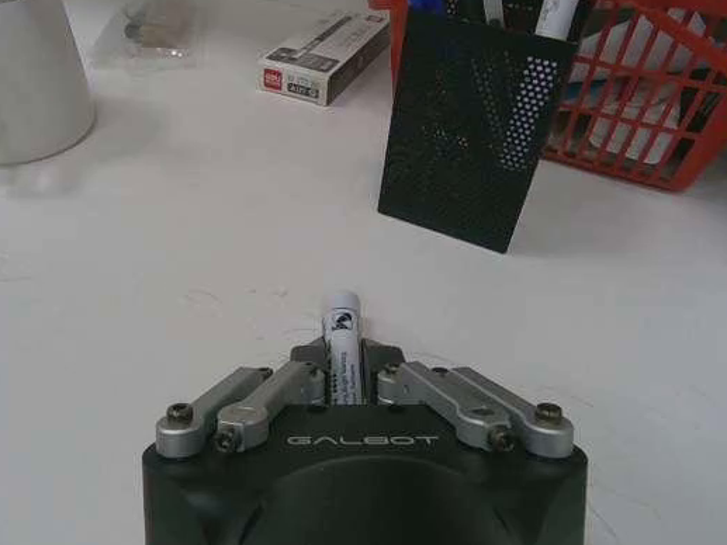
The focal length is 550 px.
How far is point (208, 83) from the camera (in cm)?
41.4
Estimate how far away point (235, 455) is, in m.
0.121
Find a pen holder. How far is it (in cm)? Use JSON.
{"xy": [470, 121], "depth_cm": 24.8}
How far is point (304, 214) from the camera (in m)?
0.298
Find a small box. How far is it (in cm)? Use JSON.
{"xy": [324, 56], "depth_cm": 40.7}
